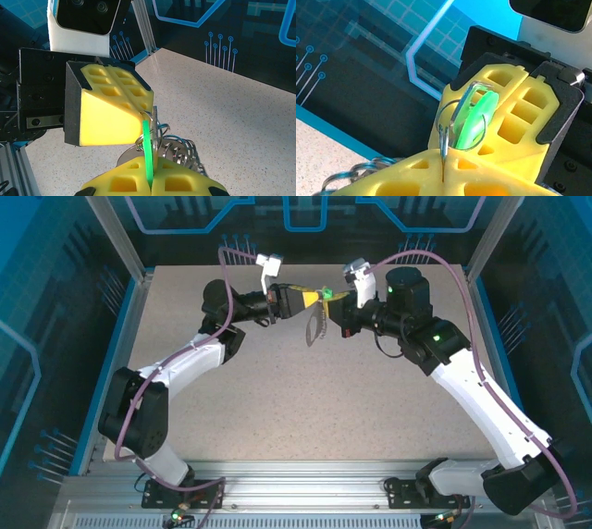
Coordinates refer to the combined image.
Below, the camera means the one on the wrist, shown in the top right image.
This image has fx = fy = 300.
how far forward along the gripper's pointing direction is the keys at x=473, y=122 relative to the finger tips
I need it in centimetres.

1.4cm

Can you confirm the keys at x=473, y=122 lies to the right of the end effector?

yes

